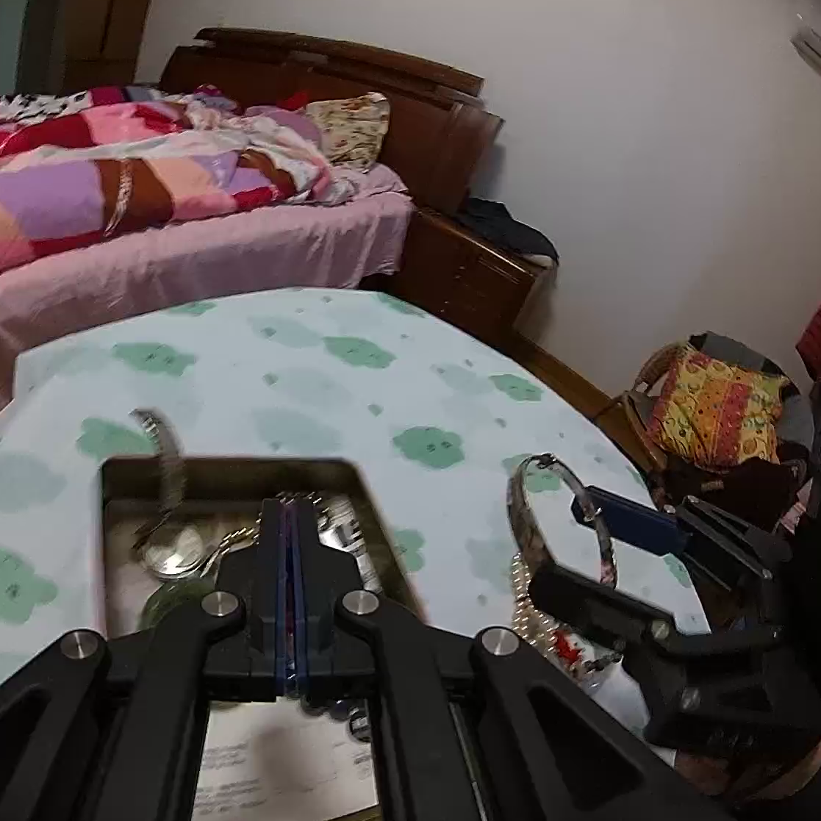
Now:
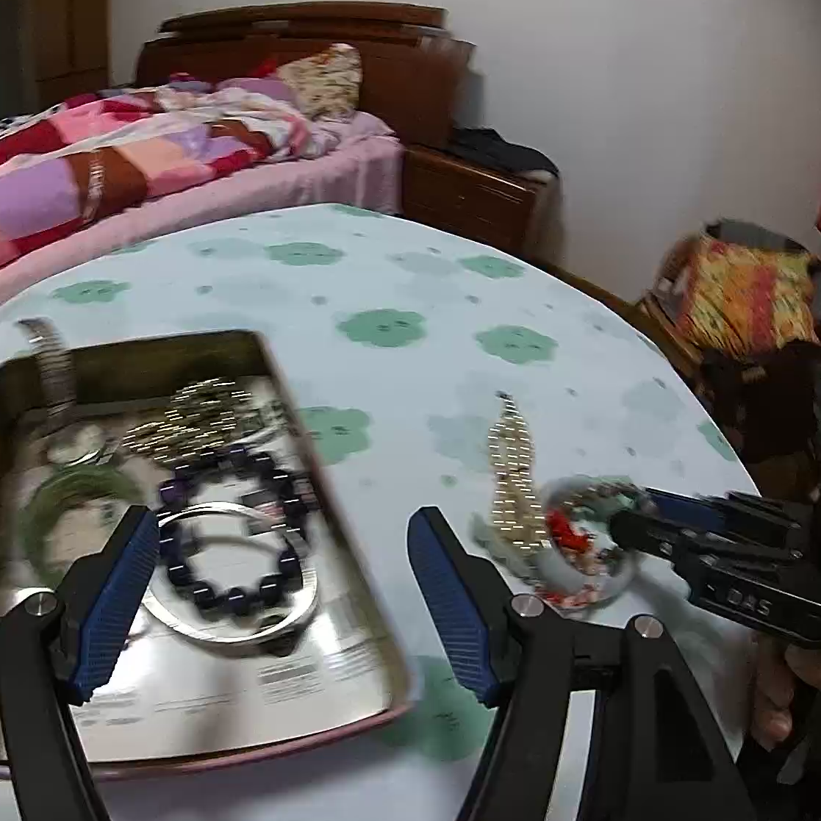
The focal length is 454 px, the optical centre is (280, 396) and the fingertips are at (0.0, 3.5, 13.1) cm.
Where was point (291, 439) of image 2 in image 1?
[370, 558]
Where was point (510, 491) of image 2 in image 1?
[526, 611]
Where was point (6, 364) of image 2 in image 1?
[107, 460]
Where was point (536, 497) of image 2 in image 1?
[547, 617]
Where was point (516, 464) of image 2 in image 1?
[531, 588]
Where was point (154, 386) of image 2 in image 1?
[243, 489]
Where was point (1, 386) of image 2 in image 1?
[100, 482]
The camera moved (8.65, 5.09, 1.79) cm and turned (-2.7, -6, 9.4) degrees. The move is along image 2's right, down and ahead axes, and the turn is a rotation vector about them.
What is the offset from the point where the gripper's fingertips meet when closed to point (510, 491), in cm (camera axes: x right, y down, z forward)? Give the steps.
Same point in image 1: (526, 611)
Lens distortion: too large to triangulate
Depth: about 20.6 cm
Right of the camera: about 11.7 cm
Down from the camera: about 4.8 cm
Offset = (right, down, depth) - fingertips = (11.7, 4.8, 20.6) - (0.0, 3.5, 13.1) = (11.7, 1.3, 7.5) cm
Would the fingertips close on that exact spot? no
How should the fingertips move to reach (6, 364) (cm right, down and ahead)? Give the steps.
Same point in image 1: (107, 460)
Lens distortion: too large to triangulate
Depth: about 20.5 cm
Right of the camera: about -14.3 cm
Down from the camera: about -1.7 cm
Offset = (right, down, depth) - fingertips = (-14.3, -1.7, 20.5) - (0.0, 3.5, 13.1) = (-14.3, -5.2, 7.4) cm
Would the fingertips close on that exact spot? no
